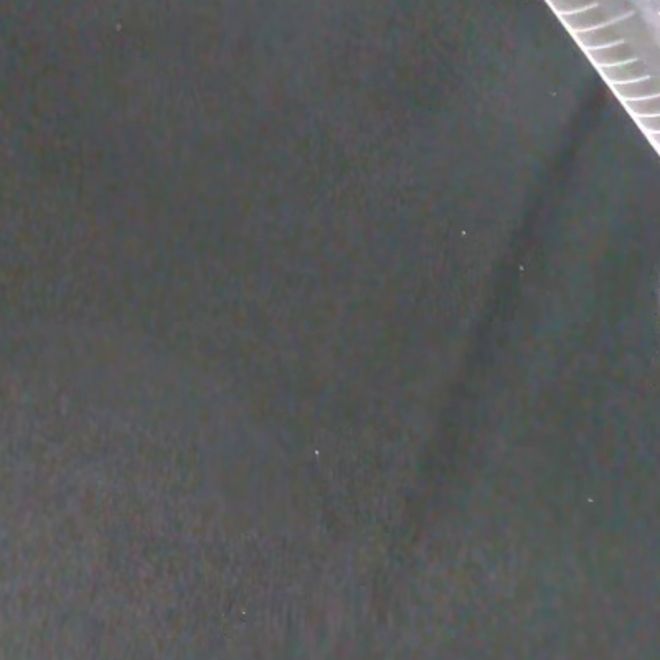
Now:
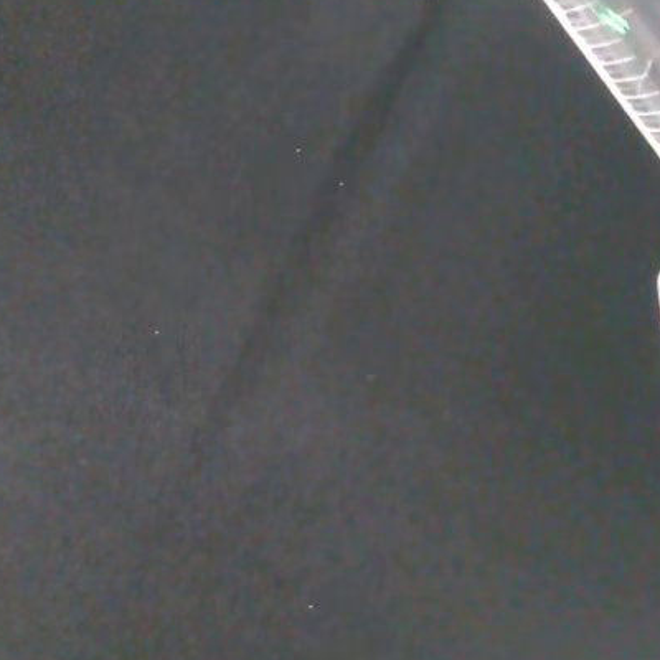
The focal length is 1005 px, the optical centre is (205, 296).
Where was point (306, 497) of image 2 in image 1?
[525, 657]
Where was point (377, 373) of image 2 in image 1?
[596, 494]
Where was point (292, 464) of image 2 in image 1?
[503, 614]
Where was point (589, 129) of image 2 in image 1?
out of view
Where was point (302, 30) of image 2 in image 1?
[450, 103]
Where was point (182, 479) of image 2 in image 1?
[365, 634]
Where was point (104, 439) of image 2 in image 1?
[266, 584]
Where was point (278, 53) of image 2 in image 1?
[425, 130]
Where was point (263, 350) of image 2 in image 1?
[447, 470]
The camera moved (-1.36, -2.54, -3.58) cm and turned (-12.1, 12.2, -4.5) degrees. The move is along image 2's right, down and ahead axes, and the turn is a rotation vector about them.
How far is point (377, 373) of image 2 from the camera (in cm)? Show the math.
In image 1: (596, 494)
Lens distortion: small
Without the rotation = (596, 494) rotated by (12.1, -12.2, 4.5) degrees = (352, 294)
Shift in y = 294 - 373 = -79 px
Pixels from centre = 294 - 296 = -2 px
Depth = (focal length * move down - pixels from centre * move ahead) / shift = (1005 * (-2.54) - (-2) * (-3.58)) / (-79) = (-2552.7 - 7.16) / (-79) = -2559.86 / (-79) = 32.4 cm
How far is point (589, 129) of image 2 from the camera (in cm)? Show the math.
In image 1: out of view, so can't triangulate
Depth by eye: about 32.3 cm
